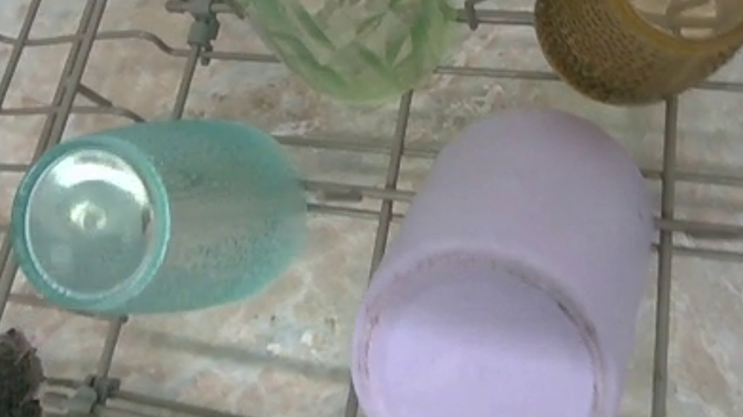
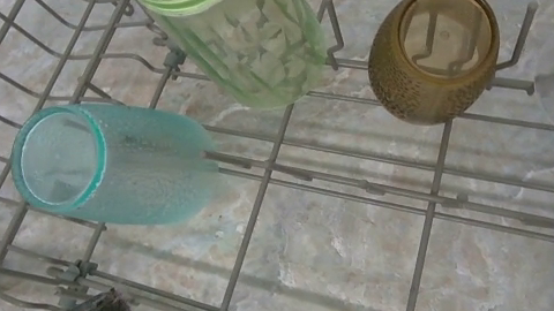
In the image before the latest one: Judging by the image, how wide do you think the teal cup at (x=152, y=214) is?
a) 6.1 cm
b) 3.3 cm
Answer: a) 6.1 cm
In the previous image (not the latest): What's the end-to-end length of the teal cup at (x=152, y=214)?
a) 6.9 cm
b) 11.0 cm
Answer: b) 11.0 cm
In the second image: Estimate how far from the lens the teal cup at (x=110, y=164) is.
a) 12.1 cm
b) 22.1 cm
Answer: b) 22.1 cm
